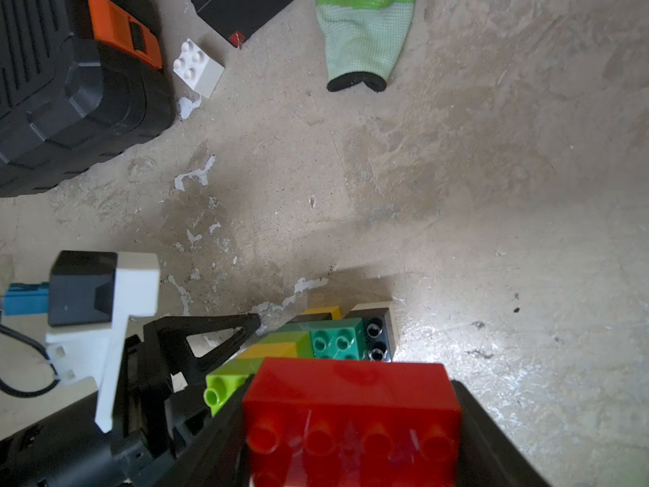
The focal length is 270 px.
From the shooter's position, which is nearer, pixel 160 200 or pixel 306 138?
pixel 306 138

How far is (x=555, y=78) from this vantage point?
169 millimetres

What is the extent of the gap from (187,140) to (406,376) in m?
0.305

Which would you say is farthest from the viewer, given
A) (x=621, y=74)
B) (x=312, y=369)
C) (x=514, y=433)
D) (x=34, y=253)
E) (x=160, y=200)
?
(x=34, y=253)

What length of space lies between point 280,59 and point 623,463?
0.385 m

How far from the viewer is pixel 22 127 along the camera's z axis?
0.270 metres

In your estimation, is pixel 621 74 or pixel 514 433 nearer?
pixel 621 74

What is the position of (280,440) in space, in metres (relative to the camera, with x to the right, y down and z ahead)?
(-0.011, 0.047, 0.072)

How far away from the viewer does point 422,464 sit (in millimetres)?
68

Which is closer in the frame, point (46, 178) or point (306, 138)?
point (306, 138)

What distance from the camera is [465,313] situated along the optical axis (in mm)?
200

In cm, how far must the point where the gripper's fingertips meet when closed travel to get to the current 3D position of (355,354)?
8.4

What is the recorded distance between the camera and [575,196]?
0.168 metres

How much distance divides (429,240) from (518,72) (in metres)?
0.123

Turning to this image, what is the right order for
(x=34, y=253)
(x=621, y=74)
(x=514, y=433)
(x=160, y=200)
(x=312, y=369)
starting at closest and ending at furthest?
(x=312, y=369), (x=621, y=74), (x=514, y=433), (x=160, y=200), (x=34, y=253)

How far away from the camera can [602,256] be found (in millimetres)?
165

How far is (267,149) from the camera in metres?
0.260

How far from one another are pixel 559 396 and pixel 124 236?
1.462ft

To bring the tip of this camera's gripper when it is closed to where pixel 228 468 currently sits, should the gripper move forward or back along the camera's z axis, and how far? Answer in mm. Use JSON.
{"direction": "back", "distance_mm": 28}

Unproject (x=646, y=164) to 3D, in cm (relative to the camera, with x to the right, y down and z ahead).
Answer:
(20.0, -4.5, 15.3)

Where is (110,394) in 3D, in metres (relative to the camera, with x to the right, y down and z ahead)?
(-0.119, 0.079, 0.164)

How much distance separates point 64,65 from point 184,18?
11.7cm

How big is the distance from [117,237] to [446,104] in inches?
15.01

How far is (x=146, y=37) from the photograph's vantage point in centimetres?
27.9

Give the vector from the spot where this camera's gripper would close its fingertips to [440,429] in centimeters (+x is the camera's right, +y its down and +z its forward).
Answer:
(2.3, -0.4, -2.4)

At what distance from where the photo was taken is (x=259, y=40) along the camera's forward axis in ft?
0.843

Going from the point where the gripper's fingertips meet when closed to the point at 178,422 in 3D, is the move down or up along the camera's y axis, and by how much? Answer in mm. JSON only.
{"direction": "down", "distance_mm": 43}
